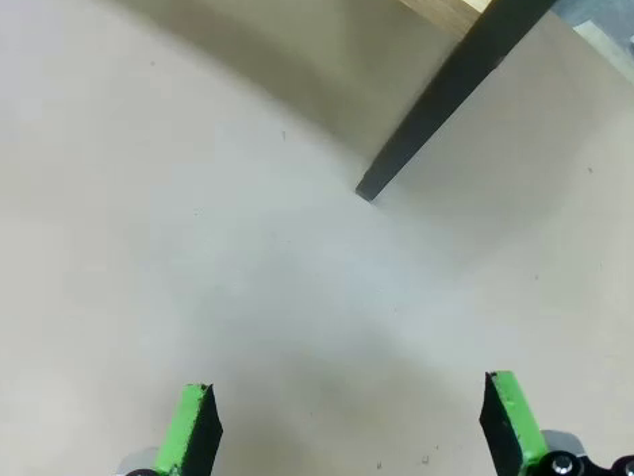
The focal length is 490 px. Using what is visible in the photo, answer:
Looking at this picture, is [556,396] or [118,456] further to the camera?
[556,396]

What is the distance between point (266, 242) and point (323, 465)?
0.404 ft

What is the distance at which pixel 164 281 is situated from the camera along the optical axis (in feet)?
0.809

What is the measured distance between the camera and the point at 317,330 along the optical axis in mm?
251

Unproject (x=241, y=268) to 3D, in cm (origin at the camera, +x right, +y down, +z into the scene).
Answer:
(-4.0, 1.6, 25.2)

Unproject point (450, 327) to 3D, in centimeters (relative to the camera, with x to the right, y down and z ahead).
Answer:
(7.4, 4.9, 25.8)

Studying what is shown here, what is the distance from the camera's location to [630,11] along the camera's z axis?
1.095 m

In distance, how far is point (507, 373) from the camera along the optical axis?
0.422 feet

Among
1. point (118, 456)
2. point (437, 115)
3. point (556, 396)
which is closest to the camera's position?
point (437, 115)

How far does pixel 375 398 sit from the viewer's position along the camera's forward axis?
0.248 metres

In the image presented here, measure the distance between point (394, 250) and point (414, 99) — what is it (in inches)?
3.64

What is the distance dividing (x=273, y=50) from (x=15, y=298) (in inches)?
8.13

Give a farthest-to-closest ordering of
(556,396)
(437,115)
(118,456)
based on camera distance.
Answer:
(556,396) → (118,456) → (437,115)

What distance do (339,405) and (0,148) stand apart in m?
0.249

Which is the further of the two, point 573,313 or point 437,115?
point 573,313

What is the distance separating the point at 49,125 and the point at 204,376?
17.2 cm

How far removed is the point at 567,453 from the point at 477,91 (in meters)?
0.244

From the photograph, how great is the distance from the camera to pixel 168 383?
0.782ft

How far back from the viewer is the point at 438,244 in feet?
0.870

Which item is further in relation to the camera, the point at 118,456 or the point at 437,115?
the point at 118,456

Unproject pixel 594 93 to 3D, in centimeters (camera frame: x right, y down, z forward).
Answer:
(19.5, -10.4, 29.5)

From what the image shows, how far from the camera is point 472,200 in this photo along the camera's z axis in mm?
272

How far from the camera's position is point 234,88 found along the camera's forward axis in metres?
0.267
